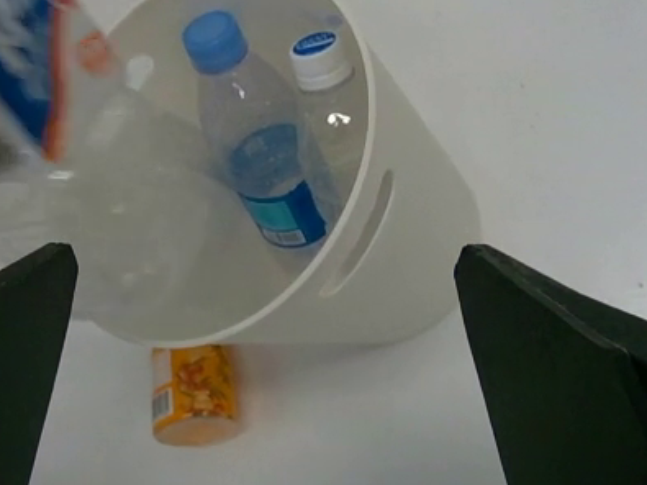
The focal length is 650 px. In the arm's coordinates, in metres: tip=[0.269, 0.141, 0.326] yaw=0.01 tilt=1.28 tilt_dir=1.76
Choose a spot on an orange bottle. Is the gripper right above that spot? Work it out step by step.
Orange bottle: pixel (195, 387)
Going straight down, the gripper lands at: (540, 359)
Offset right in the image ~ -0.231 m
Offset up in the image ~ -0.012 m
Image right, in the arm's axes = (cos(yaw), sin(yaw)) = (cos(0.01), sin(0.01)) = (1.000, 0.010)
Image up, in the arm's axes = (-sin(yaw), cos(yaw)) = (-0.010, 1.000)
Move = offset right * image right + offset up * image up = -0.231 * (1.000, 0.010) + (-0.012) * (-0.010, 1.000) = (-0.231, -0.014) m
Goal = tip + move = (0.269, 0.141) + (-0.231, -0.014) = (0.038, 0.127) m
Length of the move = sqrt((-0.231)**2 + (-0.014)**2) = 0.231 m
Lined up (within 0.02 m)? 0.231 >= 0.02, so no
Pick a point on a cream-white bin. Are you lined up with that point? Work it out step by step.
Cream-white bin: pixel (379, 281)
Going straight down, the gripper lands at: (540, 359)
Offset right in the image ~ -0.041 m
Offset up in the image ~ 0.028 m
Image right, in the arm's axes = (cos(yaw), sin(yaw)) = (cos(0.01), sin(0.01)) = (1.000, 0.010)
Image up, in the arm's axes = (-sin(yaw), cos(yaw)) = (-0.010, 1.000)
Move = offset right * image right + offset up * image up = -0.041 * (1.000, 0.010) + 0.028 * (-0.010, 1.000) = (-0.041, 0.028) m
Goal = tip + move = (0.269, 0.141) + (-0.041, 0.028) = (0.228, 0.169) m
Length of the move = sqrt((-0.041)**2 + 0.028**2) = 0.050 m
Lined up (within 0.02 m)? 0.050 >= 0.02, so no
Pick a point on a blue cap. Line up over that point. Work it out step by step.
Blue cap: pixel (215, 41)
Going straight down, the gripper lands at: (540, 359)
Offset right in the image ~ -0.101 m
Offset up in the image ~ 0.153 m
Image right, in the arm's axes = (cos(yaw), sin(yaw)) = (cos(0.01), sin(0.01)) = (1.000, 0.010)
Image up, in the arm's axes = (-sin(yaw), cos(yaw)) = (-0.010, 1.000)
Move = offset right * image right + offset up * image up = -0.101 * (1.000, 0.010) + 0.153 * (-0.010, 1.000) = (-0.103, 0.152) m
Goal = tip + move = (0.269, 0.141) + (-0.103, 0.152) = (0.166, 0.293) m
Length of the move = sqrt((-0.103)**2 + 0.152**2) = 0.184 m
Lined up to begin with (within 0.02 m)? 0.184 >= 0.02, so no
